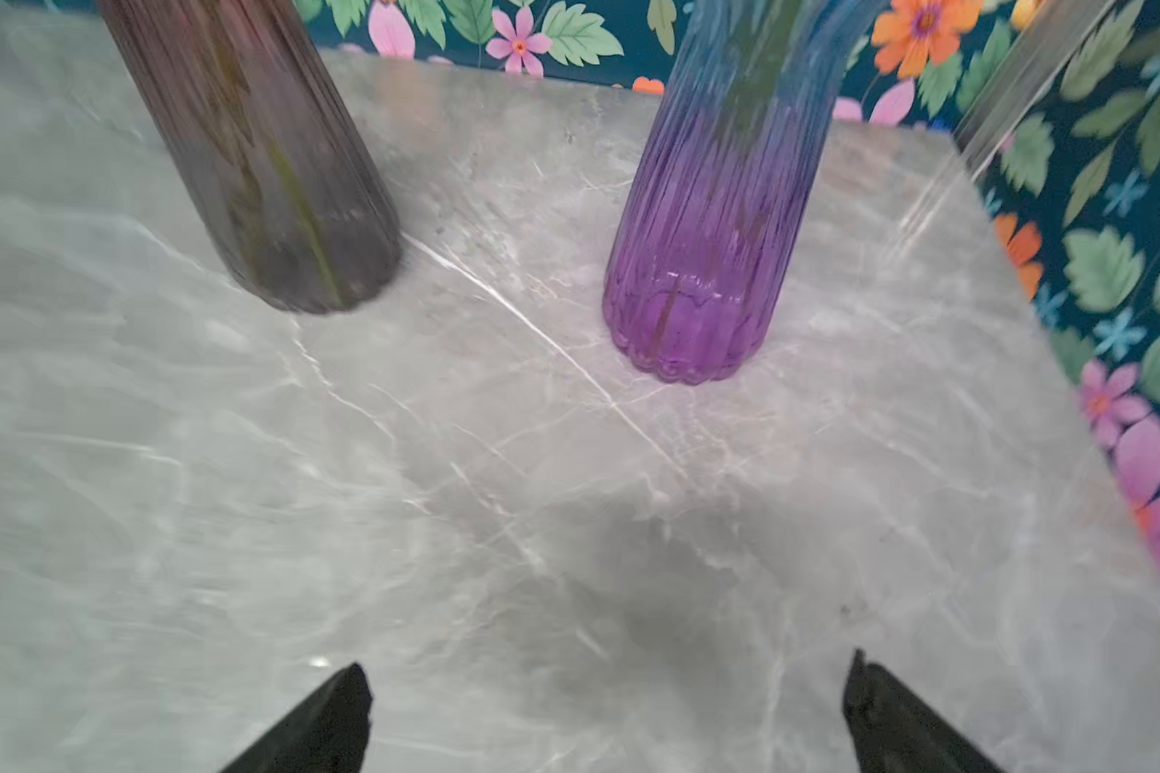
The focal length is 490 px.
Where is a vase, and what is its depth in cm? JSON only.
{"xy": [268, 152], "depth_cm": 23.3}
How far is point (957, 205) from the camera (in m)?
0.425
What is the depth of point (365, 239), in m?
0.299
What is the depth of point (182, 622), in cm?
23.0
